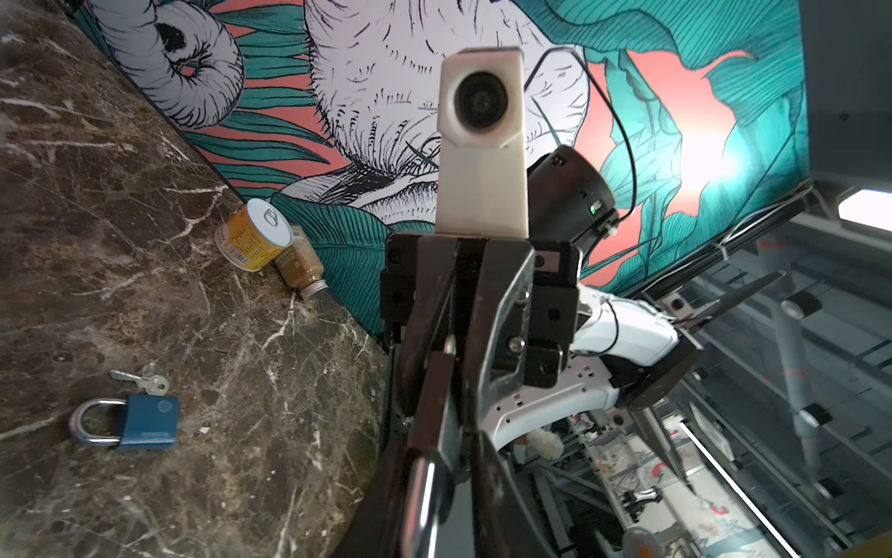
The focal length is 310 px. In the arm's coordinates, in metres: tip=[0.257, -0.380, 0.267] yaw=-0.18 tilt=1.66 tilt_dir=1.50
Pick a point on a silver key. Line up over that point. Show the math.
Silver key: pixel (156, 384)
Where the gripper would land: (434, 450)
Offset right in the image ≈ -0.071 m
Offset up in the image ≈ 0.157 m
Image right, in the arm's axes = (cos(yaw), sin(yaw)) = (cos(-0.18), sin(-0.18)) = (0.984, -0.179)
Image up, in the arm's axes = (-sin(yaw), cos(yaw)) = (0.179, 0.984)
Move = offset right × image right + offset up × image up = -0.071 × (0.984, -0.179) + 0.157 × (0.179, 0.984) = (-0.042, 0.167) m
Target = tip + move = (0.257, -0.380) + (-0.042, 0.167) = (0.215, -0.213) m
Length of the move = √((-0.042)² + 0.167²) = 0.172 m
Lined up already (within 0.02 m)? 0.172 ≥ 0.02, so no
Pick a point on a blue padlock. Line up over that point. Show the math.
Blue padlock: pixel (147, 428)
Where the gripper would land: (434, 450)
Offset right in the image ≈ -0.051 m
Offset up in the image ≈ 0.119 m
Image right, in the arm's axes = (cos(yaw), sin(yaw)) = (cos(-0.18), sin(-0.18)) = (0.984, -0.179)
Image up, in the arm's axes = (-sin(yaw), cos(yaw)) = (0.179, 0.984)
Move = offset right × image right + offset up × image up = -0.051 × (0.984, -0.179) + 0.119 × (0.179, 0.984) = (-0.029, 0.126) m
Target = tip + move = (0.257, -0.380) + (-0.029, 0.126) = (0.228, -0.254) m
Length of the move = √((-0.029)² + 0.126²) = 0.129 m
Lined up already (within 0.02 m)? 0.129 ≥ 0.02, so no
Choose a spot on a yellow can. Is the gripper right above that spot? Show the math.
Yellow can: pixel (255, 235)
Where the gripper would land: (434, 450)
Offset right in the image ≈ -0.132 m
Offset up in the image ≈ 0.331 m
Image right, in the arm's axes = (cos(yaw), sin(yaw)) = (cos(-0.18), sin(-0.18)) = (0.984, -0.179)
Image up, in the arm's axes = (-sin(yaw), cos(yaw)) = (0.179, 0.984)
Move = offset right × image right + offset up × image up = -0.132 × (0.984, -0.179) + 0.331 × (0.179, 0.984) = (-0.071, 0.349) m
Target = tip + move = (0.257, -0.380) + (-0.071, 0.349) = (0.186, -0.031) m
Length of the move = √((-0.071)² + 0.349²) = 0.356 m
Lined up (within 0.02 m)? 0.356 ≥ 0.02, so no
